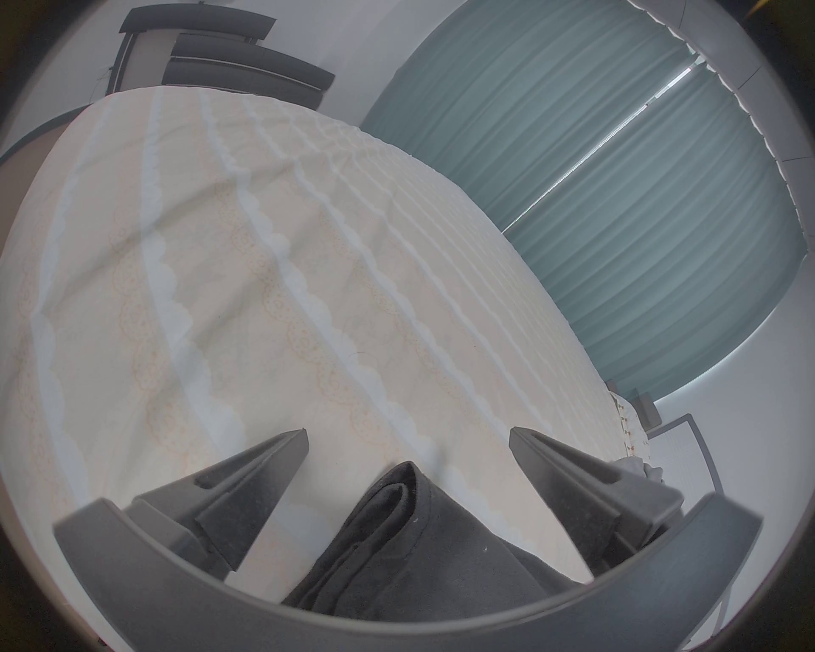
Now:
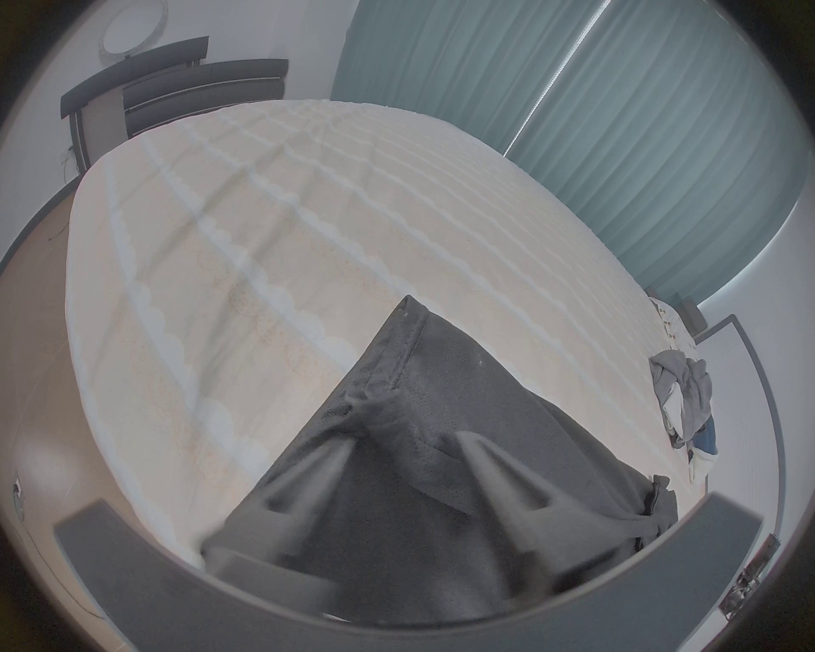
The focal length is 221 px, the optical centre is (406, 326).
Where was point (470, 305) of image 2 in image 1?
[470, 443]
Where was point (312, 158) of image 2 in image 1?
[322, 191]
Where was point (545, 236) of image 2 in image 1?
[537, 336]
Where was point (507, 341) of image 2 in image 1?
[500, 485]
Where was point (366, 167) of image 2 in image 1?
[381, 223]
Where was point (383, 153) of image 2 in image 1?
[400, 209]
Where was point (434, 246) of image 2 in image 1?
[441, 355]
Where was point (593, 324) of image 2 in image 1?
[570, 440]
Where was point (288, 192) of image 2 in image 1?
[278, 231]
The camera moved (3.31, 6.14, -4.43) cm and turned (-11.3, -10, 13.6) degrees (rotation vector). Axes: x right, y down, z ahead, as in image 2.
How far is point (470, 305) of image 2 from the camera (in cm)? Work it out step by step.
Same point in image 1: (470, 443)
Lens distortion: too large to triangulate
Estimated depth ≈ 20.0 cm
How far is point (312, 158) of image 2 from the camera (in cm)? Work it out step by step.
Same point in image 1: (322, 191)
Lens distortion: too large to triangulate
Estimated depth ≈ 24.2 cm
